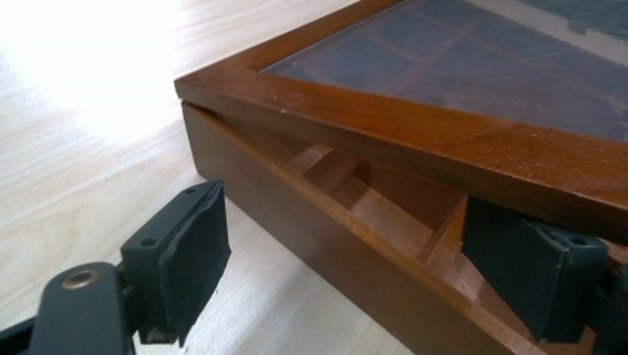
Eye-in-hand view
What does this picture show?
A gripper with dark fingers is at a brown wooden box whose clear-paneled lid is slightly raised.
I want to know how far the lid at pixel (413, 129) is from pixel (268, 150).
0.069 m
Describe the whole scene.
A brown wooden box with a framed, see-through lid sits on a pale wood-grain surface. The lid is partly raised, showing divided compartments inside. Two dark gripper fingers reach in from the bottom of the view, one in front of the box and the other at the opening under the lid.
What's the depth to the lid at pixel (413, 129)?
0.087 m
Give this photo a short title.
Gripper at a partly open wooden box
